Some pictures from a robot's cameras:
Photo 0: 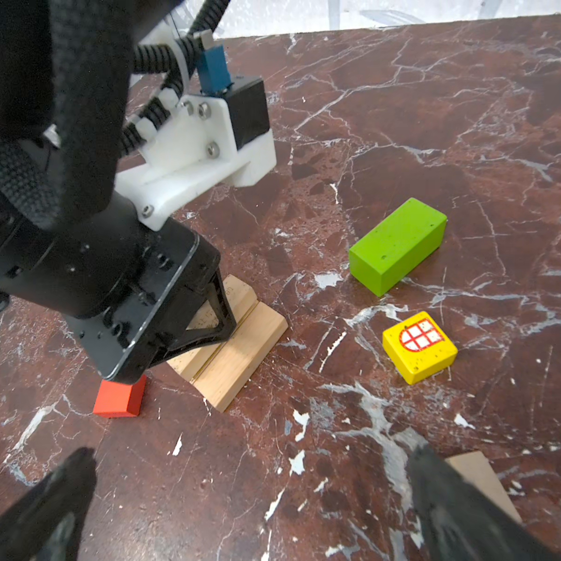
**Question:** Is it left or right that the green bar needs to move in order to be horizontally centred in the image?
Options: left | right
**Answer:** left

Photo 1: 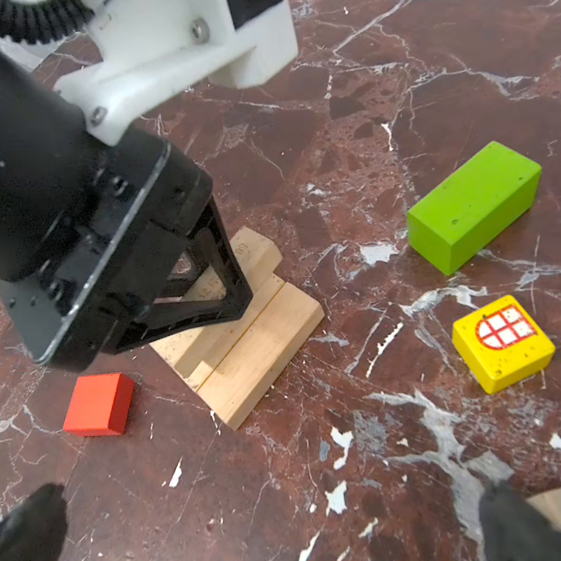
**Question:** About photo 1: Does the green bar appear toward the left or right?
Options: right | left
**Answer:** right

